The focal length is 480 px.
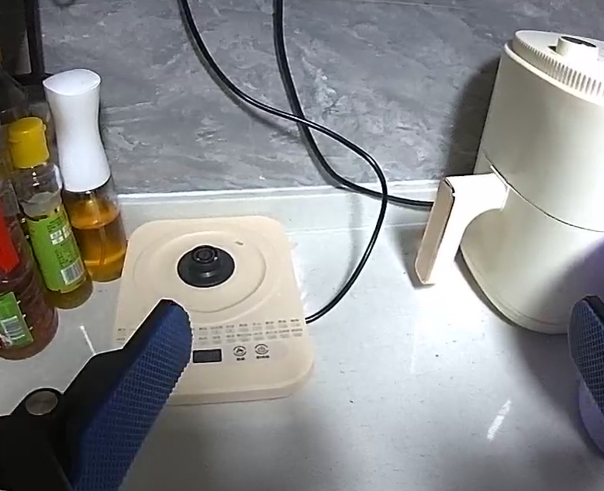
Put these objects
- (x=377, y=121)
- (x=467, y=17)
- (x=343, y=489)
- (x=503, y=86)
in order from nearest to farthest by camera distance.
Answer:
(x=343, y=489)
(x=503, y=86)
(x=467, y=17)
(x=377, y=121)

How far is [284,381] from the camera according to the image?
0.362m

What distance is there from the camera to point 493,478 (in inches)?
12.33

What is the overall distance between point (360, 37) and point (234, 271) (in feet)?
0.856

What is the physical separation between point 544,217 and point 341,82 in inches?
9.56

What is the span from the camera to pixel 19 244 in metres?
0.357

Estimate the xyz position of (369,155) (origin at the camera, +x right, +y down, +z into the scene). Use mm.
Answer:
(75, -101, 525)

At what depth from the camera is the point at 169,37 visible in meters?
0.412

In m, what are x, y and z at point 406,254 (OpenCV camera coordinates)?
(0.117, 0.011, 0.530)

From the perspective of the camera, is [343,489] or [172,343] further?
[343,489]

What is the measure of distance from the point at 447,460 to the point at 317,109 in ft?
1.170

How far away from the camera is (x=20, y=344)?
37.4 centimetres

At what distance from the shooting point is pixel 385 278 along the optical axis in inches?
19.63

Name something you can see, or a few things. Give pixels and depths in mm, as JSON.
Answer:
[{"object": "counter", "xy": [417, 449], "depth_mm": 340}, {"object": "cream air fryer", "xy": [595, 178], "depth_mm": 314}]

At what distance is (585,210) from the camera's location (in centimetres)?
33.1

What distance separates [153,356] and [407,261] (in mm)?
445

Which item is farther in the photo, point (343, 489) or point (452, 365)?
point (452, 365)

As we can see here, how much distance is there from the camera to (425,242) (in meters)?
0.460
